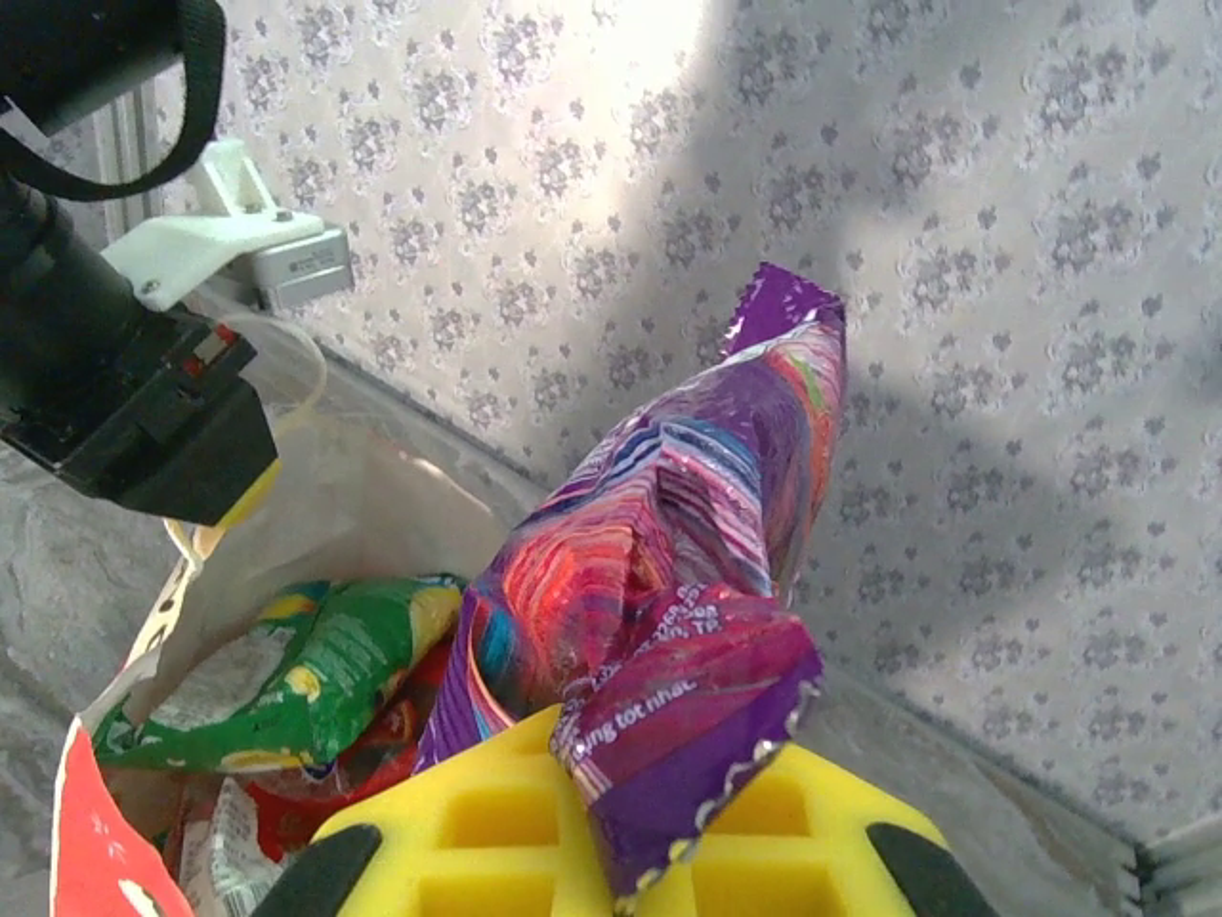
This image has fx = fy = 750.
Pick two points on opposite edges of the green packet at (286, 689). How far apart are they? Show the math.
True size ~ 14.7 cm
Endpoints: (172, 767), (453, 577)
Apparent size = sqrt((453 - 172)**2 + (767 - 577)**2) = 339 px
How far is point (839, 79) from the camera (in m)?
0.48
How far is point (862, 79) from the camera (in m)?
0.47
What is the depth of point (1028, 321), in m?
0.51
